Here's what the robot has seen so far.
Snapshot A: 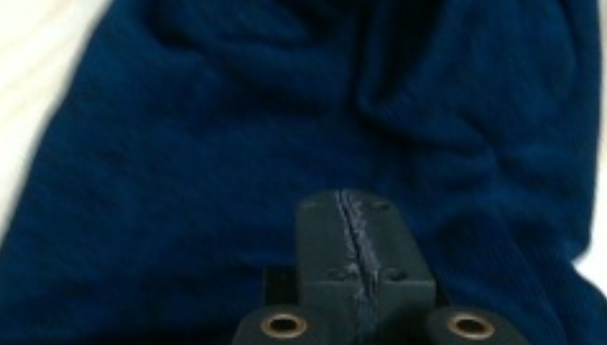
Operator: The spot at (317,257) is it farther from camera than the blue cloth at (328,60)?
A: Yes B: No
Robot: B
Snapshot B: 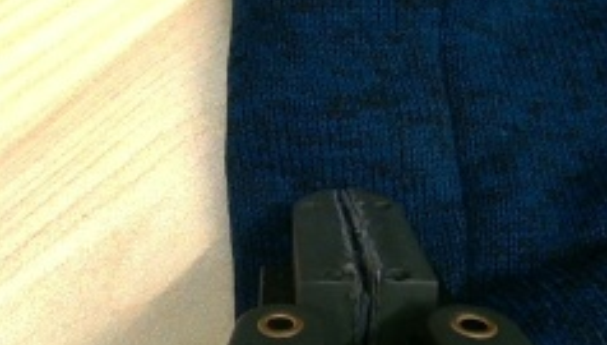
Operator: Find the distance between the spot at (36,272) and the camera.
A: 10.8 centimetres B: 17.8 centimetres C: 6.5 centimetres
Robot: A
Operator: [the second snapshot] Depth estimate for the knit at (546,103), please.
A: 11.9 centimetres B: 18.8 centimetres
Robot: A
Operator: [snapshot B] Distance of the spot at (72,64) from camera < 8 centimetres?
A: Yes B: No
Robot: B
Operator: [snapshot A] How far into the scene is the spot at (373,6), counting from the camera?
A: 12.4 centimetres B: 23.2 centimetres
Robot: B
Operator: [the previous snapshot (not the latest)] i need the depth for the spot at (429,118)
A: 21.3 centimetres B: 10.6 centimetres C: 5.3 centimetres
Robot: A
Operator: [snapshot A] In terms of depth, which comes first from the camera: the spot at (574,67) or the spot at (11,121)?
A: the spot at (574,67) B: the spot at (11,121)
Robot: B
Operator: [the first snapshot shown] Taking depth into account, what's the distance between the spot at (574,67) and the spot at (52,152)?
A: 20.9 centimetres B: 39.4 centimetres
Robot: A
